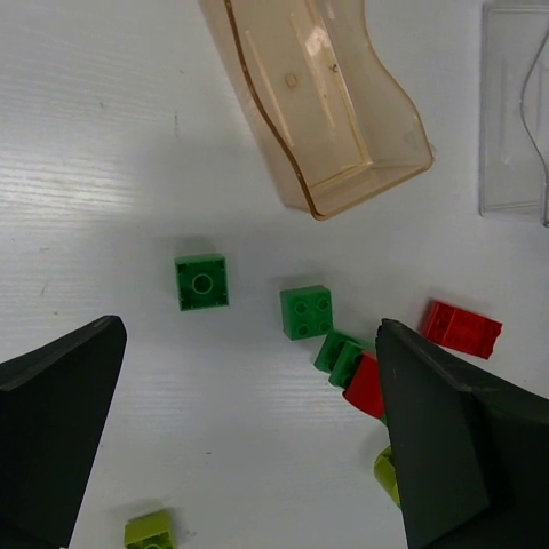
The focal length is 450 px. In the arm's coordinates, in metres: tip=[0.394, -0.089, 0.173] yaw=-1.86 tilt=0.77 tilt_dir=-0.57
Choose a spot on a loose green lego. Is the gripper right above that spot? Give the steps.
Loose green lego: at (201, 283)
Spot straight below the gripper: (195, 273)
Error right in the picture: about 0.004 m
Error up in the picture: about -0.006 m
Picture right, in the arm's axes = (cos(yaw), sin(yaw)) = (cos(-1.86), sin(-1.86)) = (-0.285, -0.958)
Picture up, in the arm's axes = (-sin(yaw), cos(yaw)) = (0.958, -0.285)
Move = error right * picture right + error up * picture up = 0.004 * (-0.285, -0.958) + (-0.006) * (0.958, -0.285) = (-0.007, -0.002) m
New position = tip + move = (0.394, -0.089) + (-0.007, -0.002) = (0.387, -0.091) m
Distance to move = sqrt((-0.007)^2 + (-0.002)^2) = 0.007 m
Lined up (within 0.02 m)? 0.007 < 0.02, so yes
